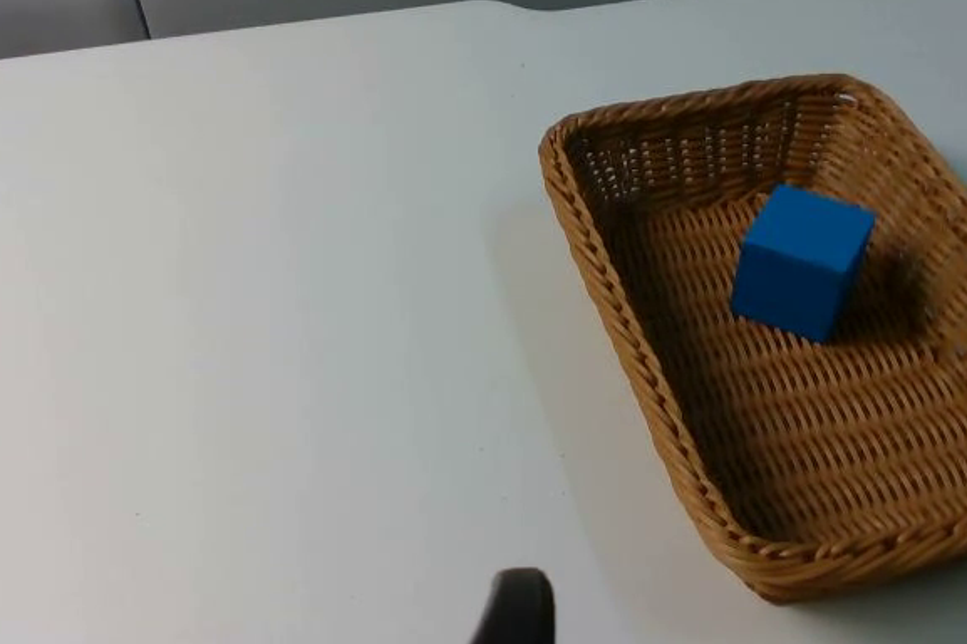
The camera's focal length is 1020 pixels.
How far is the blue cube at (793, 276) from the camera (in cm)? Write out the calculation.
Physical size ≈ 6.9 cm
Endpoints: (776, 326), (821, 196)
Size in the image = √((821 − 776)² + (326 − 196)²) = 138 px
Depth = focal length × physical size / size in the image = 1020 × 6.9 / 138 = 51.0 cm
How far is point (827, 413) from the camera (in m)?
0.50
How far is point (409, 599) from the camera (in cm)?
44.6
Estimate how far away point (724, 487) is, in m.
0.47
